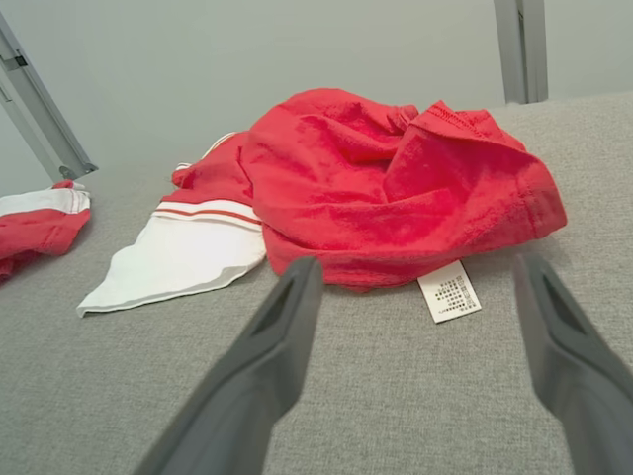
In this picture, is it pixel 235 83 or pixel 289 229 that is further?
pixel 235 83

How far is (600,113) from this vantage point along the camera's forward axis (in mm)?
385

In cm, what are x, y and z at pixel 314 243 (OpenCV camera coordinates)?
(-0.1, 0.4, 30.4)

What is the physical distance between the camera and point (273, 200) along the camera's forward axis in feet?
1.13

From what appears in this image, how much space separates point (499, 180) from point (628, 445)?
203mm

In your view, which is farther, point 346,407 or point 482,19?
point 482,19

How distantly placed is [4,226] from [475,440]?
0.45 metres

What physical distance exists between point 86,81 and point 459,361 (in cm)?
110.0

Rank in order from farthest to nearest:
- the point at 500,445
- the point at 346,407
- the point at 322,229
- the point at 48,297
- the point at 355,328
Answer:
the point at 48,297 > the point at 322,229 > the point at 355,328 > the point at 346,407 > the point at 500,445

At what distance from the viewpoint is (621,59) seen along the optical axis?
0.68 m

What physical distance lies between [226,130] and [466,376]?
90.6 cm

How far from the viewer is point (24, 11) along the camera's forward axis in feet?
3.45

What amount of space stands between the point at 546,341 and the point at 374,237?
211mm

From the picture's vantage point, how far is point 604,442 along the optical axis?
2.44 inches

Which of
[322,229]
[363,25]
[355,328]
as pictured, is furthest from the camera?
[363,25]

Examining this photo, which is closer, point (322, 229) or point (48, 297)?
point (322, 229)

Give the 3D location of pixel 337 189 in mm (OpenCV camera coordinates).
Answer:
(16, -34, 349)

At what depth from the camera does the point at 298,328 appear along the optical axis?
0.304ft

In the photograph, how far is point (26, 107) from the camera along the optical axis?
1.12 metres

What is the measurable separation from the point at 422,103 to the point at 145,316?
65.6 cm

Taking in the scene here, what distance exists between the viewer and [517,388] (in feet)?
0.68

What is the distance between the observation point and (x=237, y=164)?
16.65 inches

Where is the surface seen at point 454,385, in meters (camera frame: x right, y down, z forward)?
(0.064, 0.069, 0.219)
